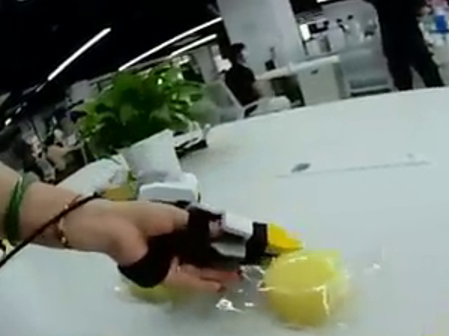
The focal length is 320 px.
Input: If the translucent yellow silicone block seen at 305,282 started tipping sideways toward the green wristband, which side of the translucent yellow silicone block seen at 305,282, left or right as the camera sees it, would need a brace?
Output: Left
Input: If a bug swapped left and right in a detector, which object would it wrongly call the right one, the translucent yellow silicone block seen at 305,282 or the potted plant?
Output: The potted plant
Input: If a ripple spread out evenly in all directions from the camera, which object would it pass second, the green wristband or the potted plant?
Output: The potted plant
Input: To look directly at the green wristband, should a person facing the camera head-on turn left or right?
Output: Right
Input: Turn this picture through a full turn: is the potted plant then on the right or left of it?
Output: Left
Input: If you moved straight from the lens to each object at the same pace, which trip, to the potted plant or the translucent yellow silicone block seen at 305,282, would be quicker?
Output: The translucent yellow silicone block
